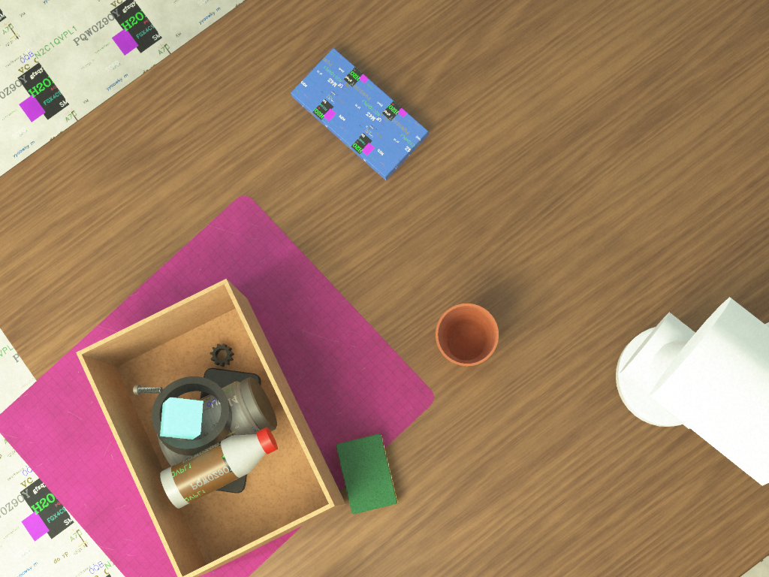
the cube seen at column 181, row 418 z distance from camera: 1.56m.
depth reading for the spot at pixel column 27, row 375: 2.41m.
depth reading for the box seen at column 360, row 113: 1.76m.
